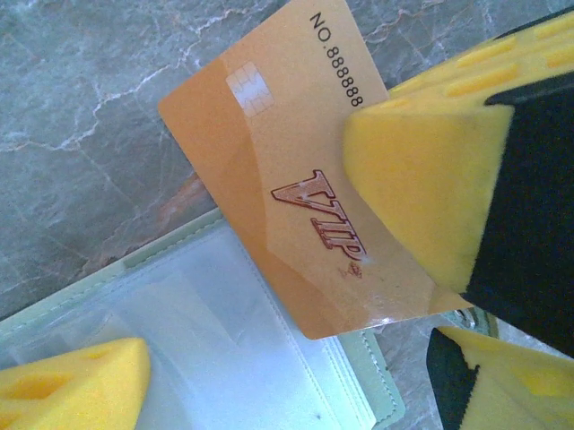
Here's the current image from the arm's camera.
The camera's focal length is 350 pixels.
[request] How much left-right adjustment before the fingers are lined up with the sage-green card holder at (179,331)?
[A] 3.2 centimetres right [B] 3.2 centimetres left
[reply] B
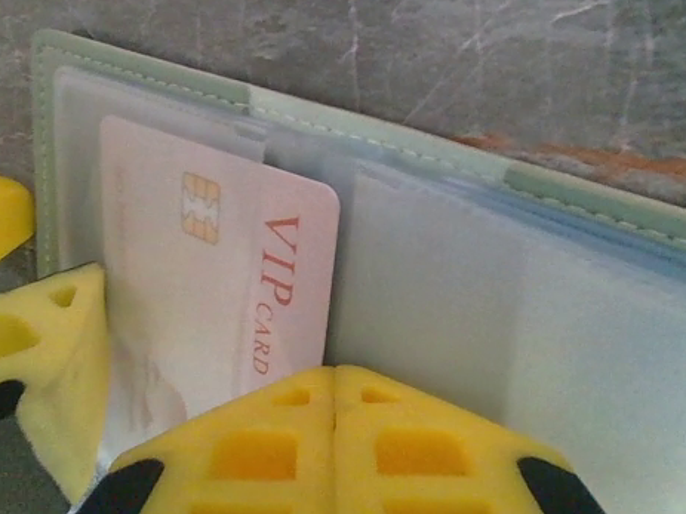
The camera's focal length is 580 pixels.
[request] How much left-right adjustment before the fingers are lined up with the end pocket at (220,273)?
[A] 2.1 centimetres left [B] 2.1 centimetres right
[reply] A
